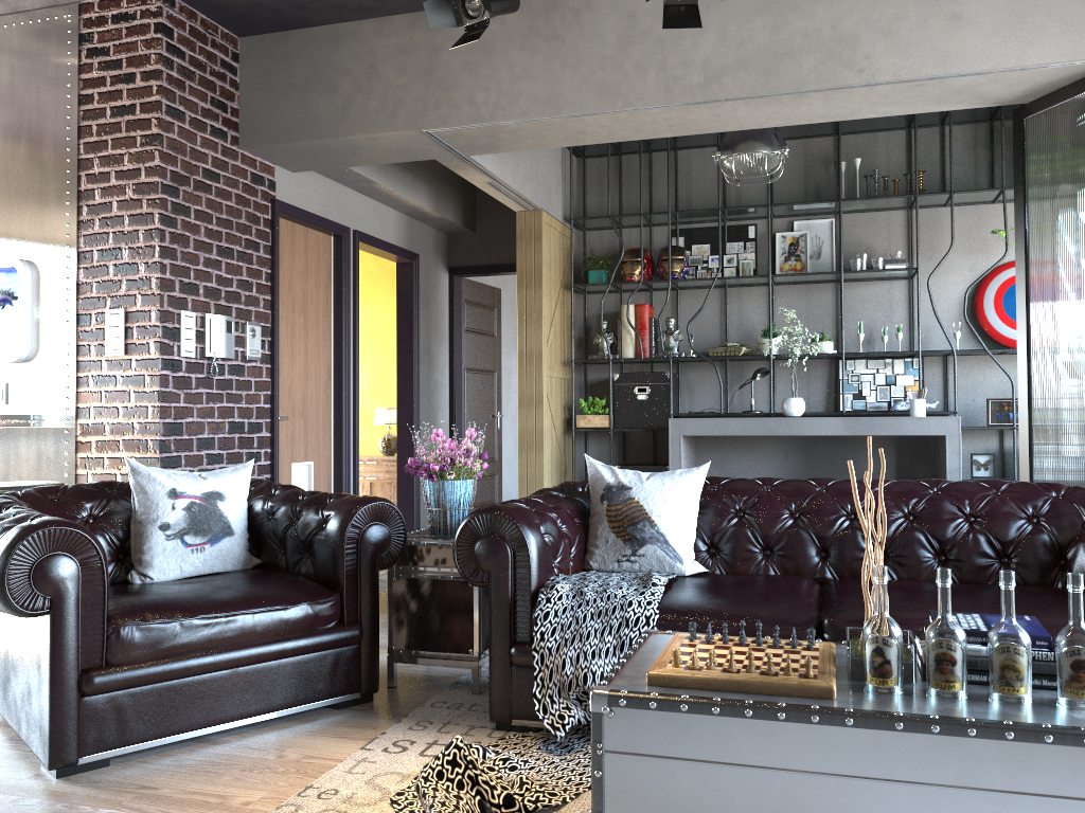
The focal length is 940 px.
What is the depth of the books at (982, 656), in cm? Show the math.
Edges: (917, 653), (1056, 667)
True size ≈ 34.3 cm
Apparent size = sqrt((1056 - 917)^2 + (667 - 653)^2) = 140 px
Depth = focal length * true size / apparent size = 940 * 34.3 / 140 = 230.3 cm
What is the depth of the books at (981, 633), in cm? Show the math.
Edges: (955, 614), (1053, 659)
True size ≈ 26.8 cm
Apparent size = sqrt((1053 - 955)^2 + (659 - 614)^2) = 108 px
Depth = focal length * true size / apparent size = 940 * 26.8 / 108 = 233.3 cm
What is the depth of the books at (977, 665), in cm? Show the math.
Edges: (918, 660), (1056, 663)
True size ≈ 34.1 cm
Apparent size = sqrt((1056 - 918)^2 + (663 - 660)^2) = 138 px
Depth = focal length * true size / apparent size = 940 * 34.1 / 138 = 232.3 cm
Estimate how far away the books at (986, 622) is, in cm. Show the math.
Edges: (929, 621), (1047, 631)
True size ≈ 29.5 cm
Apparent size = sqrt((1047 - 929)^2 + (631 - 621)^2) = 118 px
Depth = focal length * true size / apparent size = 940 * 29.5 / 118 = 235.0 cm
